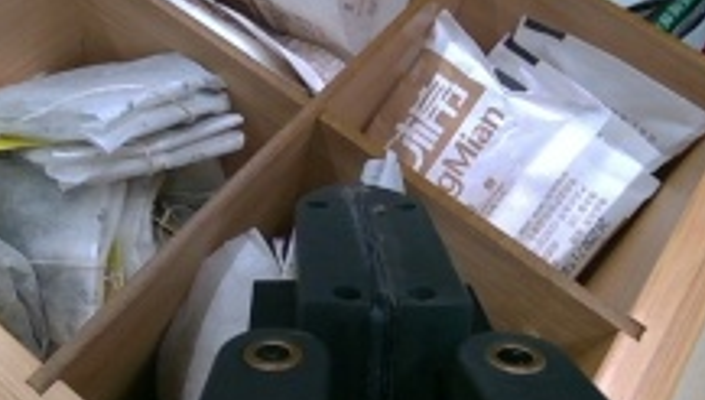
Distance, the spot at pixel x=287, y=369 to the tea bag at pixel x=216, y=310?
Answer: Roughly 2.2 in.
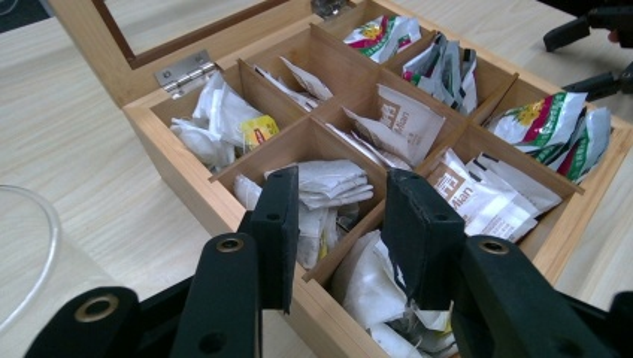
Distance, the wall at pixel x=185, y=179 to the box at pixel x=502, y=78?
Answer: Roughly 9.0 in.
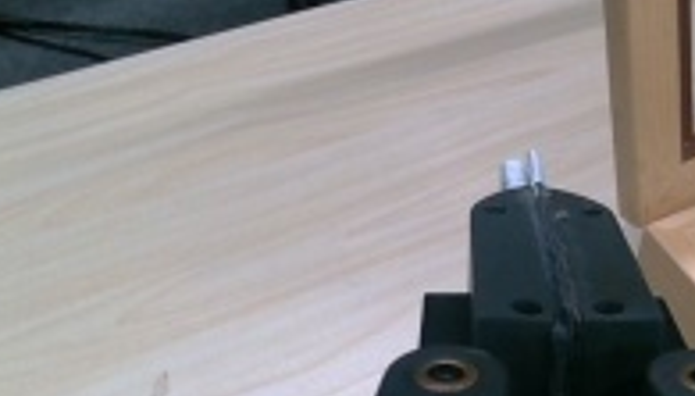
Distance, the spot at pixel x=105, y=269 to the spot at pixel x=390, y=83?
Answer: Roughly 6.8 in.
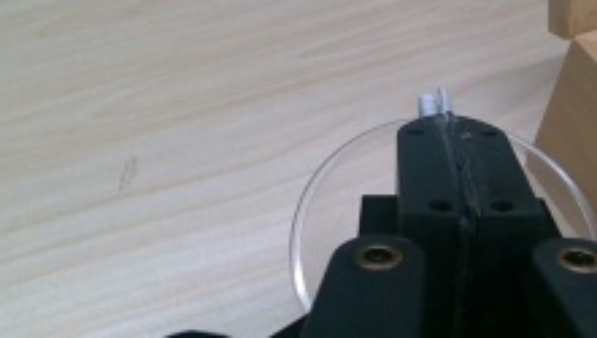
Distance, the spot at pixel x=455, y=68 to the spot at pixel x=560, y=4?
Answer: Roughly 3.9 in.
